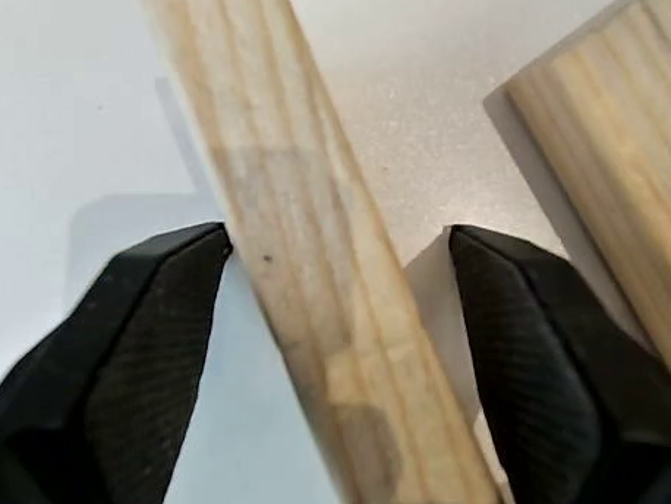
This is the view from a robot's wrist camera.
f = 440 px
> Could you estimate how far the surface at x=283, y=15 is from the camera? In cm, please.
Around 8.4 cm.
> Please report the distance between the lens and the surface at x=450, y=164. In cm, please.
Around 10.8 cm.
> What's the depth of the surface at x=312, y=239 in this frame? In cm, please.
Around 8.0 cm.
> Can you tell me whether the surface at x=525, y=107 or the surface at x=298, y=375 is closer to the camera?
The surface at x=298, y=375.
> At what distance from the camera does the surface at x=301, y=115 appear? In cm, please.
Around 8.3 cm.
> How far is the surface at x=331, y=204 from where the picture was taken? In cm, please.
Around 8.1 cm.
